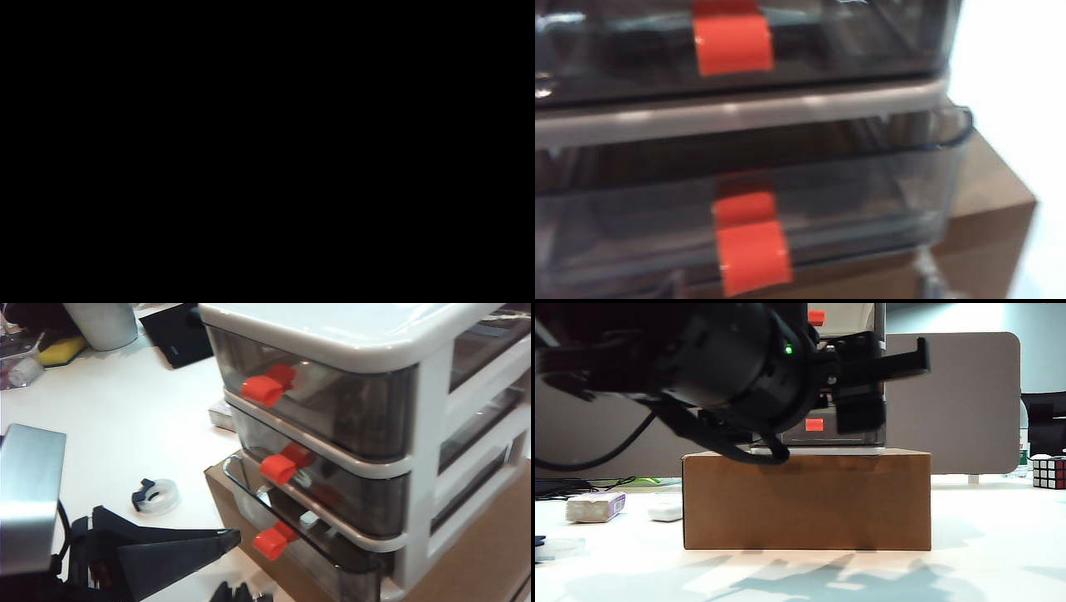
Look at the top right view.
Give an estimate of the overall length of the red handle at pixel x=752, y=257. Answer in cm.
2.7
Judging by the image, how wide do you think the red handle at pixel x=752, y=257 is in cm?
1.8
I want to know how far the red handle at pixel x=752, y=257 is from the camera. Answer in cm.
13.0
